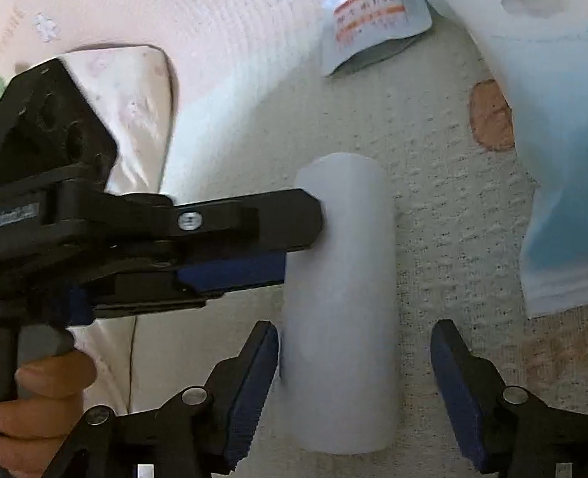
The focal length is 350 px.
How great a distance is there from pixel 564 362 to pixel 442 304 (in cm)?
5.3

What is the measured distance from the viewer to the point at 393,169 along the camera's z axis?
153 millimetres

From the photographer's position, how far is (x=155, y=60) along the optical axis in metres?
0.365

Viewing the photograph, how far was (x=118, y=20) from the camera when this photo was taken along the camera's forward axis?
1.069ft

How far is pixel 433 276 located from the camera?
12.9 cm

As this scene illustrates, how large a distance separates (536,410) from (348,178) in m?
0.100

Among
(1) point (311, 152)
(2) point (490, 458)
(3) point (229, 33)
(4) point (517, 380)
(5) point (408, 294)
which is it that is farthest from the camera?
(3) point (229, 33)

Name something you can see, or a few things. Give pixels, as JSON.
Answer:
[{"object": "pouch", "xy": [373, 17]}]

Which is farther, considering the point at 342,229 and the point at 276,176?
the point at 276,176

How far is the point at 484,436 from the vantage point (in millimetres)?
61

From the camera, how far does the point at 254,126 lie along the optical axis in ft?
0.828

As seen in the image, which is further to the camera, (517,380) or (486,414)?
(517,380)

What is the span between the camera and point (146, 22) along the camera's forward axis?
1.059 ft

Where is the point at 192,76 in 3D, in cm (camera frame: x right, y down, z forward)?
(-12.1, -18.1, 35.4)

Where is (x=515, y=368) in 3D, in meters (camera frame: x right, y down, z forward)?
(0.074, 0.046, 0.096)

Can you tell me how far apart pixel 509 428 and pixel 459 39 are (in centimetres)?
16.6

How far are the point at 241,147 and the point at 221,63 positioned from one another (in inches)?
5.13

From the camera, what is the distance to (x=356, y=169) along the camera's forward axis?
0.130m
